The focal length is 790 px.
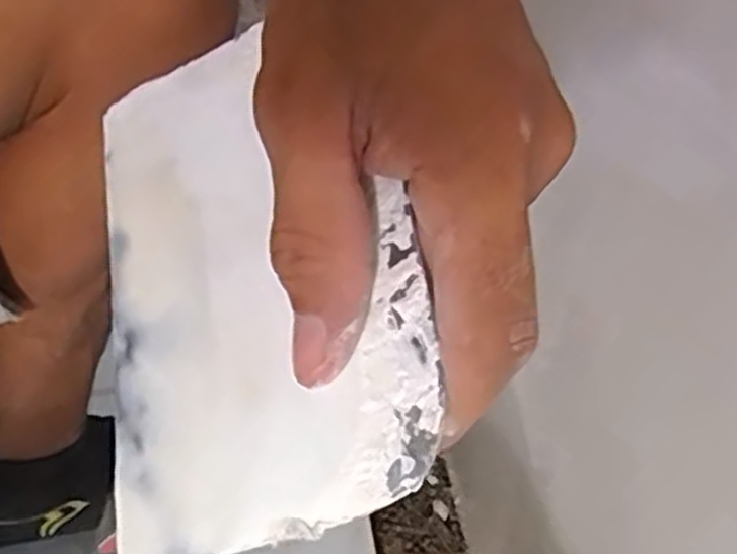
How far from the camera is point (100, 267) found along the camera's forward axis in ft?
1.280

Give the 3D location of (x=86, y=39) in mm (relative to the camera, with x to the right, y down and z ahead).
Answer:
(-106, -89, 300)

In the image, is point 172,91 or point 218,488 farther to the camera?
point 172,91

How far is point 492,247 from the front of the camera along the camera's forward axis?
15.8 cm

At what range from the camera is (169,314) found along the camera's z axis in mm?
215

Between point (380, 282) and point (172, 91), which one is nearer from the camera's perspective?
point (380, 282)

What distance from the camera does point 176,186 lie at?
0.228 meters

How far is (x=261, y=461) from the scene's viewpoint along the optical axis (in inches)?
7.32

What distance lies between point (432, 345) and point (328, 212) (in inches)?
1.47

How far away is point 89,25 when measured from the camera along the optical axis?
11.67 inches

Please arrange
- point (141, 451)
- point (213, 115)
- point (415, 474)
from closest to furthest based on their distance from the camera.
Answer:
point (415, 474) → point (141, 451) → point (213, 115)

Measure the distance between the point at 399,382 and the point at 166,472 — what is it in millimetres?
67

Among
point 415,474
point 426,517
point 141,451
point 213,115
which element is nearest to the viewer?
point 415,474

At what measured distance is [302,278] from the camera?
6.91 inches

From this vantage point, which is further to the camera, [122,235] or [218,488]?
[122,235]

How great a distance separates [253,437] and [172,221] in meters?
0.071

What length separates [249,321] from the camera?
0.647ft

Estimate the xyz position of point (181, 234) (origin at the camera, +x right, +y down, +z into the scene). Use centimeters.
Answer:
(-5.2, -1.2, 22.2)

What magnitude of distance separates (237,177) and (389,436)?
86 mm

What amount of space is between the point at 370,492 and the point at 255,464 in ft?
0.100

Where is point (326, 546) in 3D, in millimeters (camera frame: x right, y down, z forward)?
(-31, 202, 596)

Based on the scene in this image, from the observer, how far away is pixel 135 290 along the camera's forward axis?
0.224 metres

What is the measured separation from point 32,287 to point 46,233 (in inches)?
1.61
